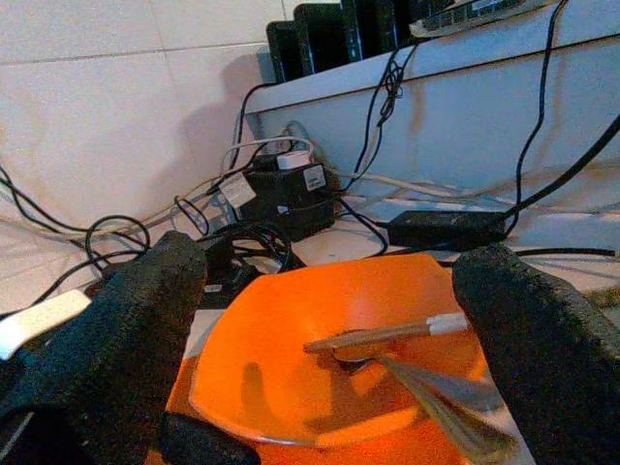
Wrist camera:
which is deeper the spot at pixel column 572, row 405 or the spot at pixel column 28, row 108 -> the spot at pixel column 28, row 108
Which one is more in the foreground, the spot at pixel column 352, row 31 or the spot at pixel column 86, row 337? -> the spot at pixel column 86, row 337
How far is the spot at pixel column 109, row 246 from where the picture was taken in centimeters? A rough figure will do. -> 64 centimetres
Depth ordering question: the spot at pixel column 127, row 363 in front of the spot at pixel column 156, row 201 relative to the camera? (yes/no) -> yes
